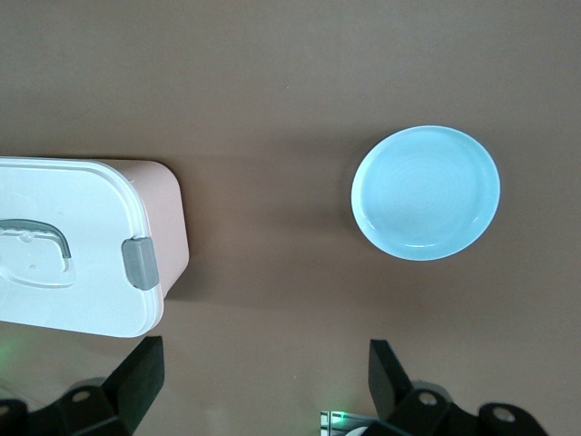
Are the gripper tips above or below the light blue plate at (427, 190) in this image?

below

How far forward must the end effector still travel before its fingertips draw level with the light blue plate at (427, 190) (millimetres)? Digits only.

311

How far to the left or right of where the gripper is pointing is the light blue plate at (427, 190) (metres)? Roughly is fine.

0.19 to the right

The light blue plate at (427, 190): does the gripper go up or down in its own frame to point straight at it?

up

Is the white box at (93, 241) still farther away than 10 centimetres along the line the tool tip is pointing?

yep

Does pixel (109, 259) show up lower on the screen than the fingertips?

nope

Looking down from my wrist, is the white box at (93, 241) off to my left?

yep

